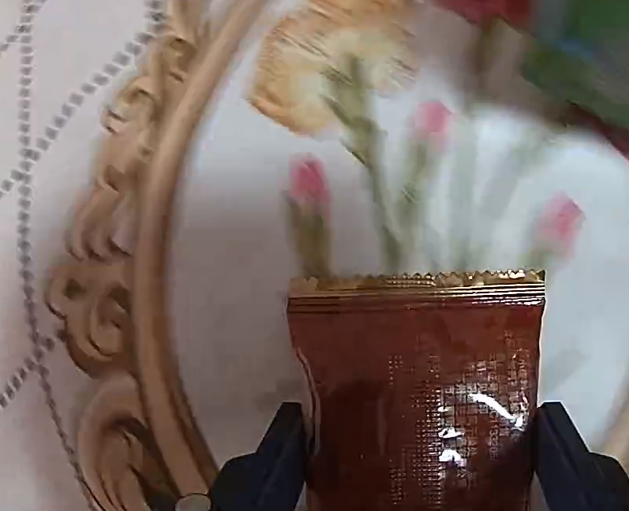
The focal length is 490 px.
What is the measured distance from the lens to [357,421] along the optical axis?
0.101 m

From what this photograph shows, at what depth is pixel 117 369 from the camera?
0.137m

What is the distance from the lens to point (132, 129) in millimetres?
151

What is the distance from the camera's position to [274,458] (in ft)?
0.302

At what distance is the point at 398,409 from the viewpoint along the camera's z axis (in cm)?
10.1

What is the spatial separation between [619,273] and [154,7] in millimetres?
186

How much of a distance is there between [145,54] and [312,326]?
118 mm

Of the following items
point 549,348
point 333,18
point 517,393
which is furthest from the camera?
point 333,18

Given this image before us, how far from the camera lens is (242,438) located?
0.423 ft

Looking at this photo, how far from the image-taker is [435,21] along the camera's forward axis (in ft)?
0.468

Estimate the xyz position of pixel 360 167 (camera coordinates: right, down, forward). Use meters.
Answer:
(0.013, -0.025, 0.139)

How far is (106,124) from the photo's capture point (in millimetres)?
153

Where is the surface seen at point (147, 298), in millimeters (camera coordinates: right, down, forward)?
(-50, 12, 140)

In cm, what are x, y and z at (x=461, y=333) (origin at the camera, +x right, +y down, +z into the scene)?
(3.2, 1.7, 10.1)

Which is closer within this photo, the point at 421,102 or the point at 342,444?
the point at 342,444

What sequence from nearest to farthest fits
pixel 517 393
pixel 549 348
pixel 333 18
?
pixel 517 393, pixel 549 348, pixel 333 18

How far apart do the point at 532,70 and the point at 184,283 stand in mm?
119

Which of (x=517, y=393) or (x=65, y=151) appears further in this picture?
(x=65, y=151)

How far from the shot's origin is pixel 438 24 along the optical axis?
14.2 cm

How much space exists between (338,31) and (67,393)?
0.144 metres

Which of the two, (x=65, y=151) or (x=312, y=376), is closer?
(x=312, y=376)

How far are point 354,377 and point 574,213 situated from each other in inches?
3.31

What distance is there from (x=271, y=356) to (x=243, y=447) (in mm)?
28
